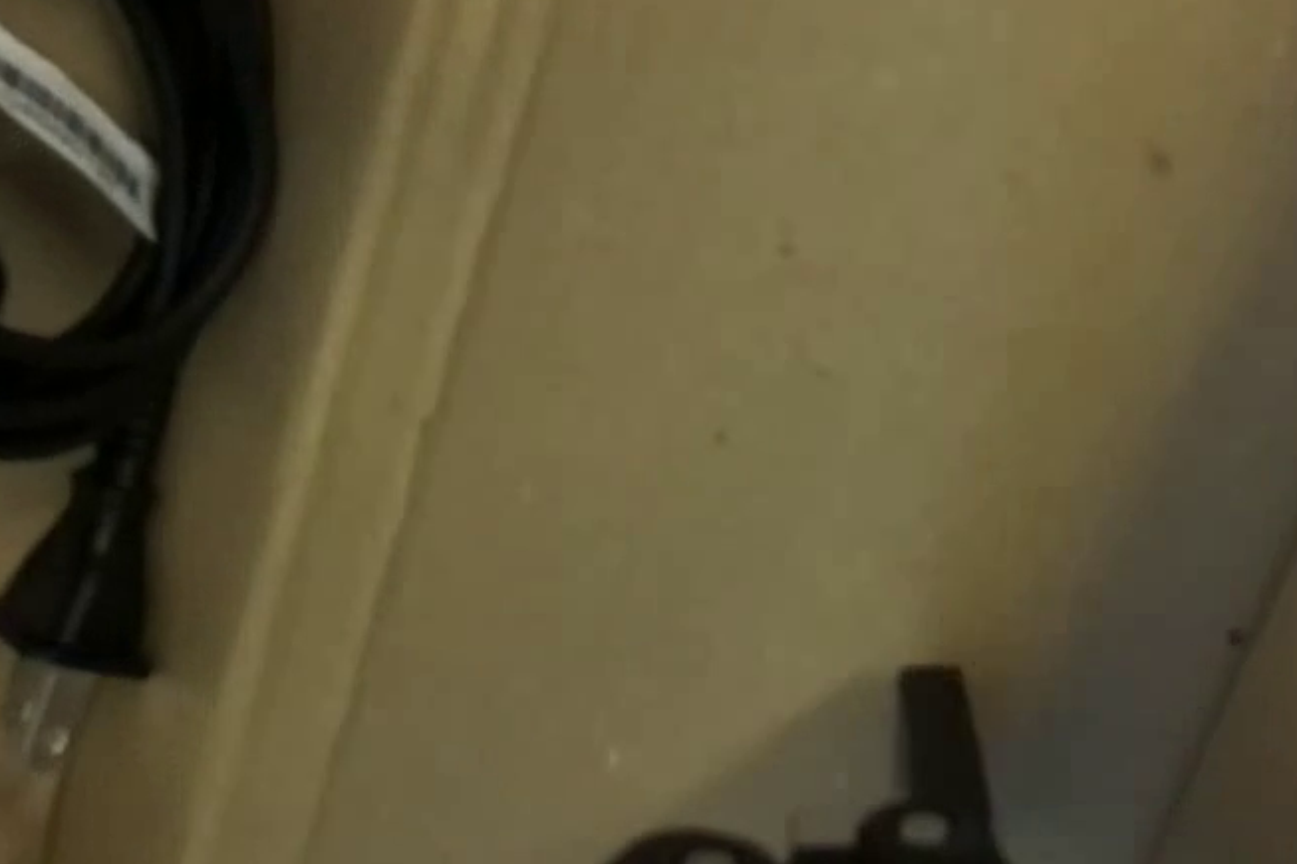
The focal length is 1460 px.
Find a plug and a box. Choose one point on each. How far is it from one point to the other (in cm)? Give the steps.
Plug: at (62, 614), depth ≈ 20.5 cm
Box: at (952, 273), depth ≈ 15.5 cm
Difference across the image ≈ 12.6 cm
Depth difference = 20.5 - 15.5 = 5.0 cm
Total distance = √(difference across the image² + depth difference²) = √(12.6² + 5.0²) = 13.6 cm
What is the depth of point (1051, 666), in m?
0.159
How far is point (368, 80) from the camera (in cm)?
17.0
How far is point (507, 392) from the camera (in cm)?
16.9
